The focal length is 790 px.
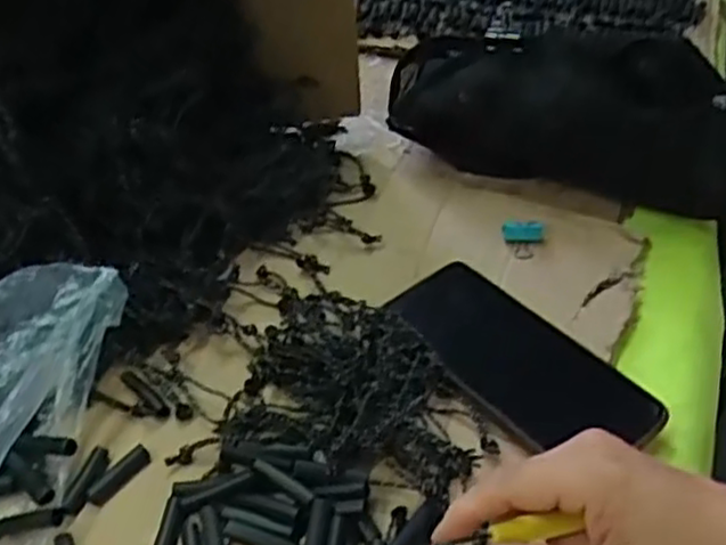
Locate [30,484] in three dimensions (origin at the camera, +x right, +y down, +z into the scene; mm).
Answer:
(-165, 105, 389)

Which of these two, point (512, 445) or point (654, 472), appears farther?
point (512, 445)

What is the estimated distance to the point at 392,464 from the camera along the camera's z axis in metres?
0.41

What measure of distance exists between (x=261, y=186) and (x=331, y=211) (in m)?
0.05

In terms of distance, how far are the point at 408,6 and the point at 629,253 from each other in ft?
1.29

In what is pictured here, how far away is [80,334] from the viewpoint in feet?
1.38

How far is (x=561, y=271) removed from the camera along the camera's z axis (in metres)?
0.52

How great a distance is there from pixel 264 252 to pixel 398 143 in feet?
0.53

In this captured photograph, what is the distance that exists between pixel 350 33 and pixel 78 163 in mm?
208

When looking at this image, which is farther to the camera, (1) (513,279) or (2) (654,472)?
(1) (513,279)

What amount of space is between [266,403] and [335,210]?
0.569 feet

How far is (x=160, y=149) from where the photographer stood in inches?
19.35

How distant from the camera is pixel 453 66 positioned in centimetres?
59.0

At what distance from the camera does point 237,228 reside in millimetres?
522

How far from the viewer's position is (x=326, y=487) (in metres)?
0.39

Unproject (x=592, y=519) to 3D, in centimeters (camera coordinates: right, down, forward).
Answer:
(8.7, 9.3, 30.0)

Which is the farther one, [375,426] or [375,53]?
[375,53]

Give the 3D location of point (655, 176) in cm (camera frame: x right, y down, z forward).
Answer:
(21.8, -7.2, 59.0)

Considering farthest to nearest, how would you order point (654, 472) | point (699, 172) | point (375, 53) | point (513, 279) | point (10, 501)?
1. point (375, 53)
2. point (699, 172)
3. point (513, 279)
4. point (10, 501)
5. point (654, 472)

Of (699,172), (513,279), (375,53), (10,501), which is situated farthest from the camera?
(375,53)

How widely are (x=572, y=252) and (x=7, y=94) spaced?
0.37 m

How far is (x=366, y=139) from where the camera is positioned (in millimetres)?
643

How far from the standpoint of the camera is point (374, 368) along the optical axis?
434 millimetres
